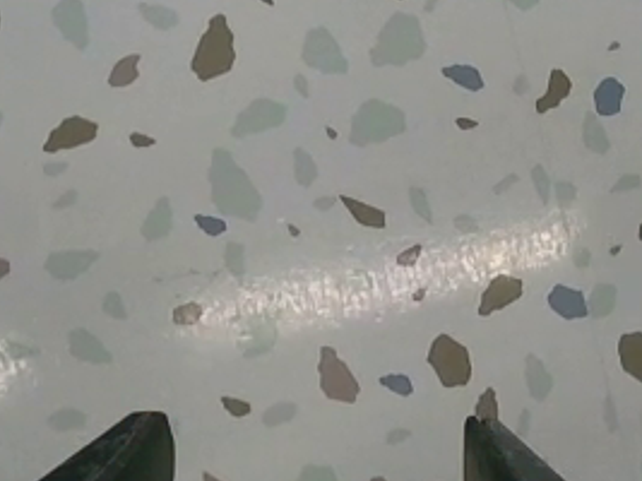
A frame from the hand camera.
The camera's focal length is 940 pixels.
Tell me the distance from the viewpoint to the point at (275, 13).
34.5 centimetres from the camera.
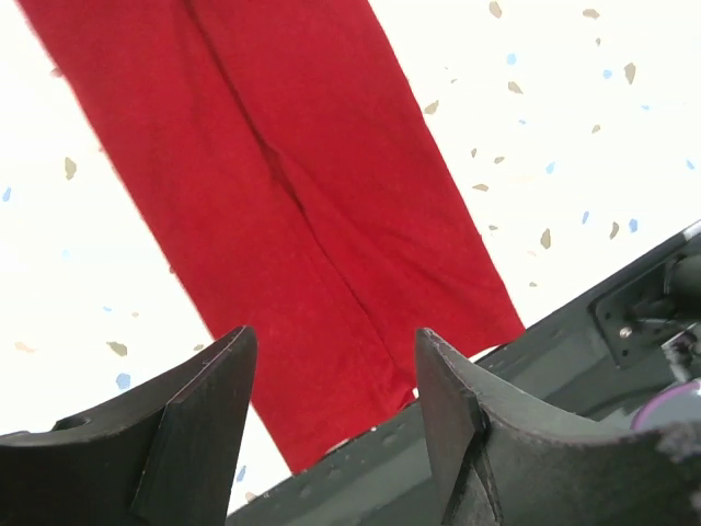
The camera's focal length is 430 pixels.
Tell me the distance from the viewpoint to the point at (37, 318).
31.1 centimetres from the camera.
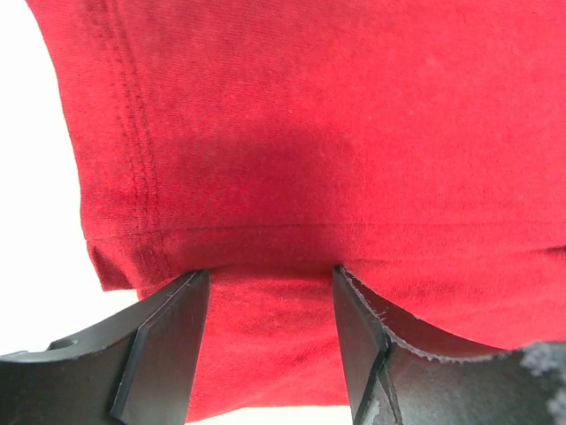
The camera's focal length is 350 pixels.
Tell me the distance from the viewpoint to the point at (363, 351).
9.1 centimetres from the camera.
